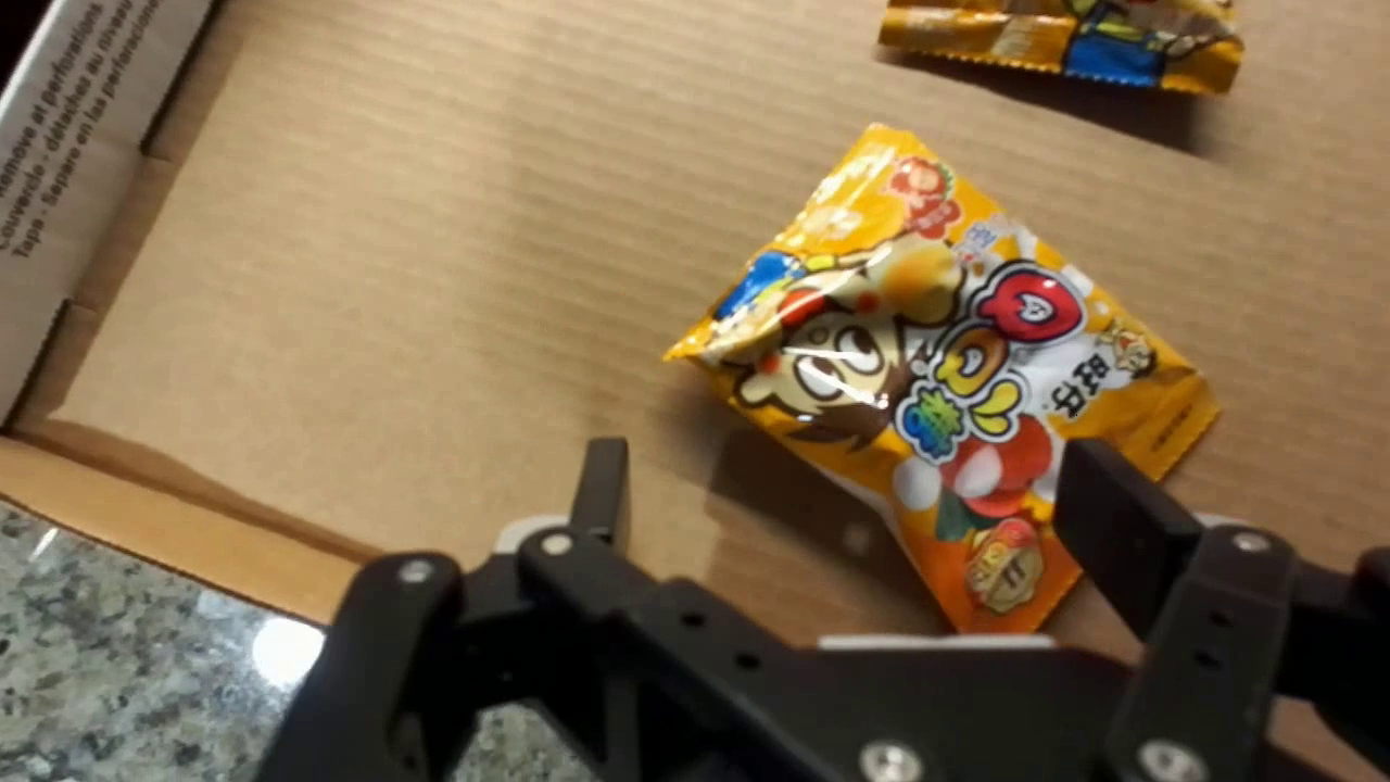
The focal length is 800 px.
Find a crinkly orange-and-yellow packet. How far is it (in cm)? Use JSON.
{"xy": [944, 357], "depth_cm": 18.1}
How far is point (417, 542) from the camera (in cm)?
20.0
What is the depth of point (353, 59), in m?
0.230
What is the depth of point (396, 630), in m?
0.096
